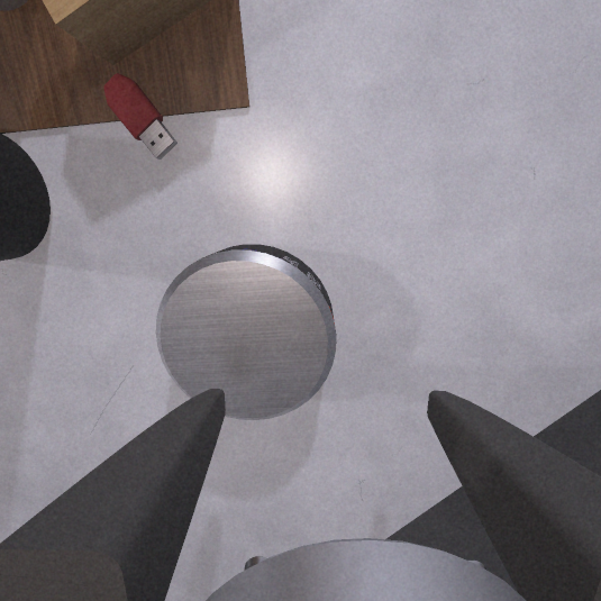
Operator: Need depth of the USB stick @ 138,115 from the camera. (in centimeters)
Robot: The USB stick @ 138,115 sits about 14.8 cm away.
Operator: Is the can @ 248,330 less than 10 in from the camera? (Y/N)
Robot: Y
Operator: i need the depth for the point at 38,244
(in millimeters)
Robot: Maybe 174 mm.
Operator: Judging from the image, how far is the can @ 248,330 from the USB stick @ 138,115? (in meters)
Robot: Straight line: 0.110 m.
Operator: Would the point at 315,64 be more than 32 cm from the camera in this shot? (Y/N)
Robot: N
